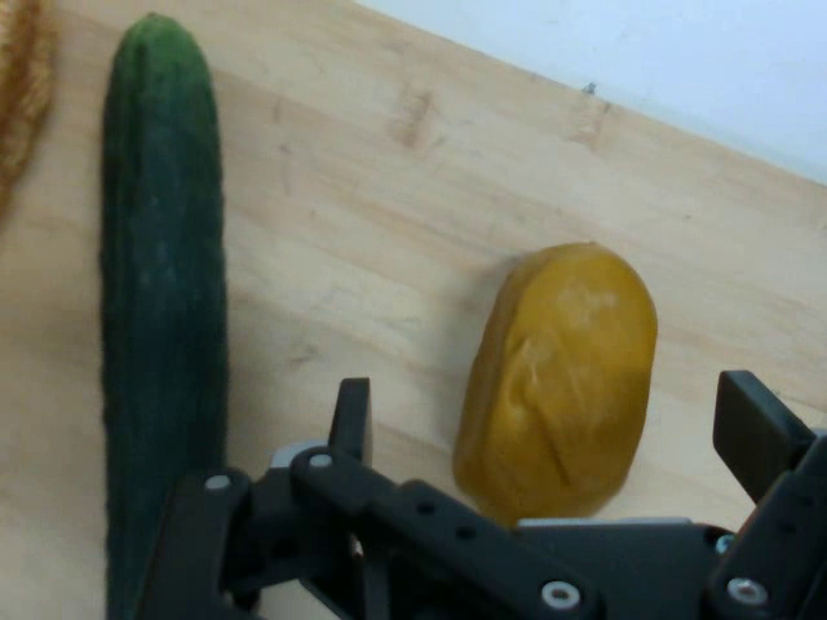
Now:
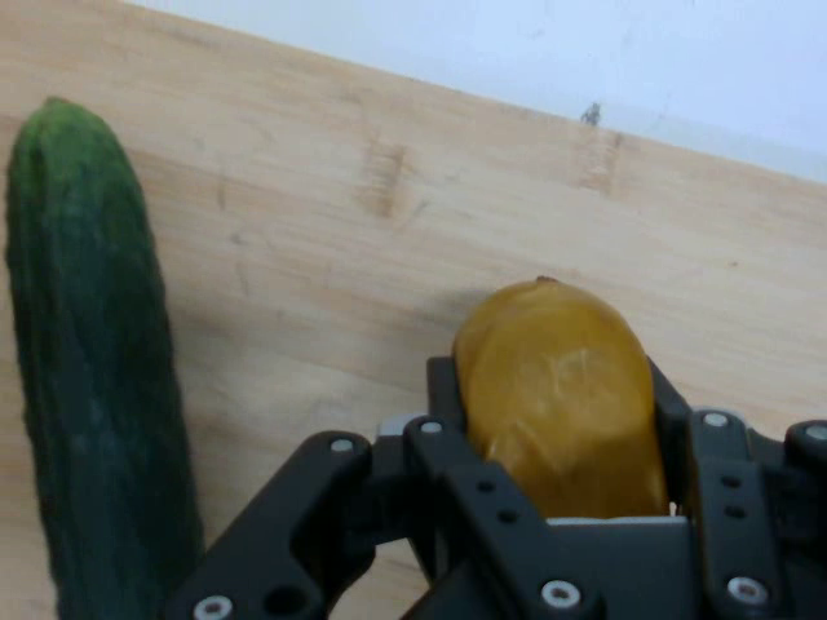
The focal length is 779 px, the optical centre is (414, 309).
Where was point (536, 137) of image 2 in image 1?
[541, 97]
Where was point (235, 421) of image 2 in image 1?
[265, 294]
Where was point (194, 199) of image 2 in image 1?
[254, 112]
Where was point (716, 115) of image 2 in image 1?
[689, 101]
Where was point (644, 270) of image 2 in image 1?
[615, 214]
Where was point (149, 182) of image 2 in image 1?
[219, 94]
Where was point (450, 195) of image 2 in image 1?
[464, 135]
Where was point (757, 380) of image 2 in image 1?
[696, 313]
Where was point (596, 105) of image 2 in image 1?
[593, 84]
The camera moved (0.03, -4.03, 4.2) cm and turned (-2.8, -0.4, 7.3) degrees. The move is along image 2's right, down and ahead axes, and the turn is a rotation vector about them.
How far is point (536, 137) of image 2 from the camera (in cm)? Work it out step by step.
In image 1: (541, 97)
Lens distortion: small
With the camera's turn undone = (541, 97) rotated by (2.8, 0.4, -7.3) degrees = (518, 40)
Disparity in y = 40 − 137 = -97 px
Pixels from centre = 40 − 309 = -269 px
Depth = (focal length × move down − pixels from centre × move ahead) / disparity = (779 × (-4.03) − (-269) × 4.2) / (-97) = (-3139.37 − (-1129.8)) / (-97) = -2009.57 / (-97) = 20.7 cm
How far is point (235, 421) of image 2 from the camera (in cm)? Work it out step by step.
In image 1: (265, 294)
Lens distortion: small
With the camera's turn undone = (265, 294) rotated by (2.8, 0.4, -7.3) degrees = (267, 275)
Disparity in y = 275 − 421 = -146 px
Pixels from centre = 275 − 309 = -34 px
Depth = (focal length × move down − pixels from centre × move ahead) / disparity = (779 × (-4.03) − (-34) × 4.2) / (-146) = (-3139.37 − (-142.8)) / (-146) = -2996.57 / (-146) = 20.5 cm
